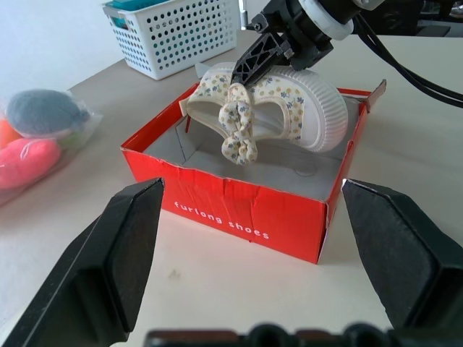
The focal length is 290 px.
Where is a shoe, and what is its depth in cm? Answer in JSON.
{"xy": [291, 105], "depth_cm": 24.8}
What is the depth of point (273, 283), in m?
0.227
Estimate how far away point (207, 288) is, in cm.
22.9
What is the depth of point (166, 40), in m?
0.539
